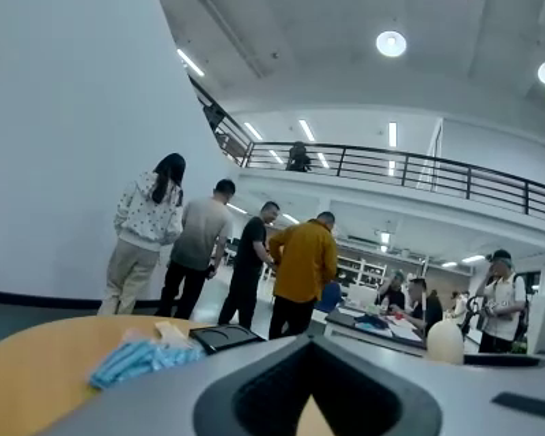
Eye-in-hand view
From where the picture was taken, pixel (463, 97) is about 2.78 m away.
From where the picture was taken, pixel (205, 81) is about 5.41 m away.
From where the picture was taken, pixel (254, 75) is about 4.91 m away.
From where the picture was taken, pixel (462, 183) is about 2.78 m away.
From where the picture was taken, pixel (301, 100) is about 4.62 m away.
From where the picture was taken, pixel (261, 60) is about 4.51 m away.
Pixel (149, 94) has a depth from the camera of 1.61 m.
